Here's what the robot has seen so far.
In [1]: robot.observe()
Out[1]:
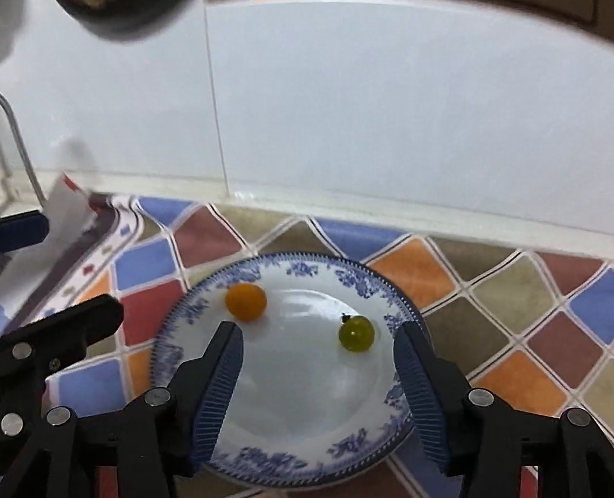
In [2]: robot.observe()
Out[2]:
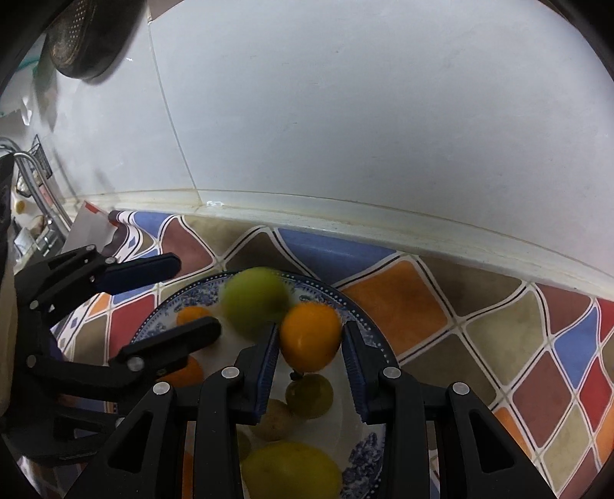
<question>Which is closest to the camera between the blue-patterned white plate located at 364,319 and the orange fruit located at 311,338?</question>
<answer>Of the two, the blue-patterned white plate located at 364,319 and the orange fruit located at 311,338, the one nearest the camera is the orange fruit.</answer>
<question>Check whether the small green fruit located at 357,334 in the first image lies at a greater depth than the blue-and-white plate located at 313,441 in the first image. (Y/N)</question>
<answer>Y.</answer>
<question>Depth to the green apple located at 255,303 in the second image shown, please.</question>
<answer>The distance from the camera to the green apple located at 255,303 in the second image shown is 13.6 cm.</answer>
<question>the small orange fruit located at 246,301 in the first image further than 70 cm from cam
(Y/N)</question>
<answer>N.</answer>
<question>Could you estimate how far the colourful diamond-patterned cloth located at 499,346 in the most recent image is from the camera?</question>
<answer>Looking through the camera, the colourful diamond-patterned cloth located at 499,346 in the most recent image is about 13.6 cm away.</answer>
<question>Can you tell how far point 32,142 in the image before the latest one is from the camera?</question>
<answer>The distance from the camera to point 32,142 in the image before the latest one is 42.1 cm.</answer>
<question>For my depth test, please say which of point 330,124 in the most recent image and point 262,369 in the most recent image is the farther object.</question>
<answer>For point 330,124 in the most recent image versus point 262,369 in the most recent image, the deeper object is point 330,124 in the most recent image.</answer>
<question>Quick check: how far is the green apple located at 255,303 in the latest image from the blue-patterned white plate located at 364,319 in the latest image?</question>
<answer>From the green apple located at 255,303 in the latest image to the blue-patterned white plate located at 364,319 in the latest image it is 7.5 cm.</answer>
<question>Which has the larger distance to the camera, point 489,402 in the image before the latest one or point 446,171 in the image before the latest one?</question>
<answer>Of point 489,402 in the image before the latest one and point 446,171 in the image before the latest one, the one with the larger depth is point 446,171 in the image before the latest one.</answer>
